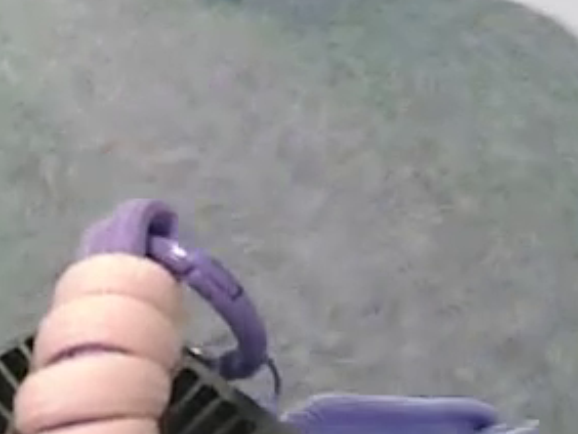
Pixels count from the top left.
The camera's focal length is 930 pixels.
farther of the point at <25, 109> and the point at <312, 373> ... The point at <25, 109>
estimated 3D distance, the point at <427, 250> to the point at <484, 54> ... 15.1 cm
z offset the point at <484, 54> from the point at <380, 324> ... 12.4 cm
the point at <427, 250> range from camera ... 45.1 cm
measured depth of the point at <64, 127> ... 47.1 cm
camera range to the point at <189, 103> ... 49.5 cm
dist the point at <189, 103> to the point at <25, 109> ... 8.8 cm
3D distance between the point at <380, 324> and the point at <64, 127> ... 18.7 cm
